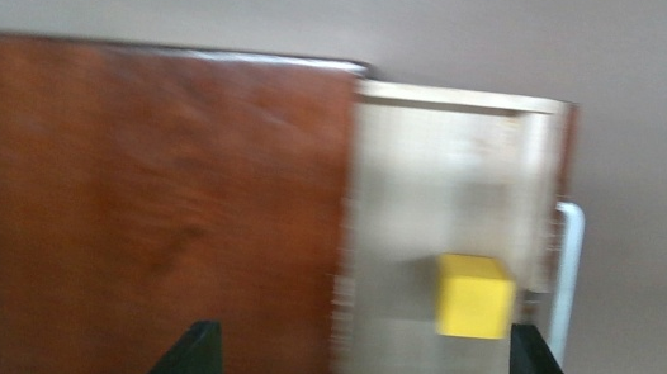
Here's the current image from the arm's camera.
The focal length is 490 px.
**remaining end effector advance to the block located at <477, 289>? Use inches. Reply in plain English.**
Along where the gripper points, the separation between its tips and the block located at <477, 289> is 8.1 in.

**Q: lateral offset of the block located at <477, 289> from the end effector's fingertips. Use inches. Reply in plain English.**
The lateral move that lines the hand up with the block located at <477, 289> is 2.8 in right.

